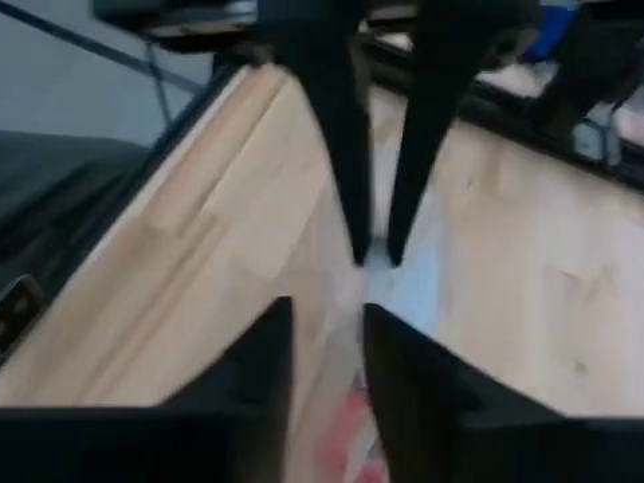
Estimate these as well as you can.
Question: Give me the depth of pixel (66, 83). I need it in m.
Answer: 1.537

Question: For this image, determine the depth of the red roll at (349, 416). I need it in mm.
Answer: 303

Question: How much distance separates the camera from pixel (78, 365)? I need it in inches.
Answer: 10.8

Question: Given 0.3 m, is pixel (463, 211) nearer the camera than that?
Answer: No.

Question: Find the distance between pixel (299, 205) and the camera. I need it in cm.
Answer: 39.8

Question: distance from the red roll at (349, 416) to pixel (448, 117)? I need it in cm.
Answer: 23.8

